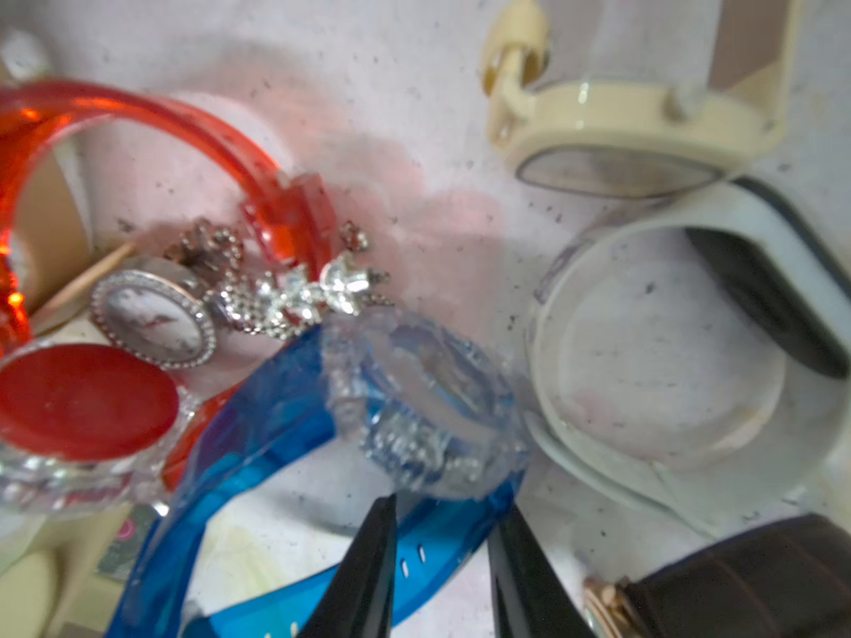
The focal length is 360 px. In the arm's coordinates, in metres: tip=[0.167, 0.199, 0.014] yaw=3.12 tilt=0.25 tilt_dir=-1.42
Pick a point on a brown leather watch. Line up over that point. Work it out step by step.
Brown leather watch: pixel (788, 581)
Spot straight below the gripper: (440, 500)
Offset right in the image ≈ 0.073 m
Offset up in the image ≈ 0.004 m
Image right, in the arm's axes = (cos(yaw), sin(yaw)) = (cos(3.12), sin(3.12)) = (-1.000, 0.022)
Image up, in the arm's axes = (-sin(yaw), cos(yaw)) = (-0.022, -1.000)
Move = offset right * image right + offset up * image up = 0.073 * (-1.000, 0.022) + 0.004 * (-0.022, -1.000) = (-0.073, -0.002) m
New position = tip + move = (0.167, 0.199) + (-0.073, -0.002) = (0.094, 0.197) m
Distance to move = sqrt((-0.073)^2 + (-0.002)^2) = 0.073 m
Lined up before the move (within 0.02 m)? 0.073 >= 0.02, so no
